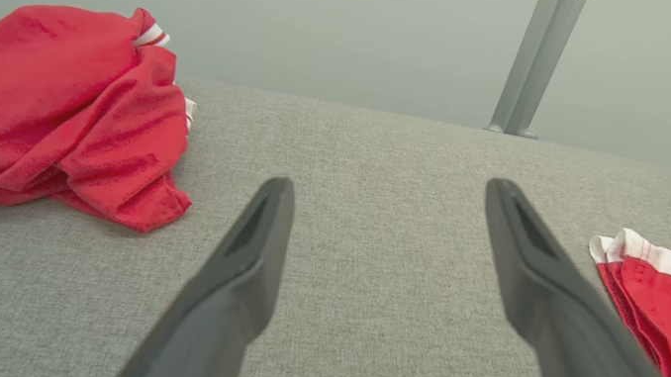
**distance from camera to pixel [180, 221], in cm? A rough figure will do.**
Approximately 27 cm.

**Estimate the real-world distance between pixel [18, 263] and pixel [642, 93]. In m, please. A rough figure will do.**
Looks like 0.85 m.

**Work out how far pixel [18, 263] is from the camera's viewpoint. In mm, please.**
Roughly 236 mm.

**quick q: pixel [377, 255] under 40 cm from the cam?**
Yes.

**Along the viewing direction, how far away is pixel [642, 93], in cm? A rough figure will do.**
It's 75 cm away.

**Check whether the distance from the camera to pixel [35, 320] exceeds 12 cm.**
Yes.

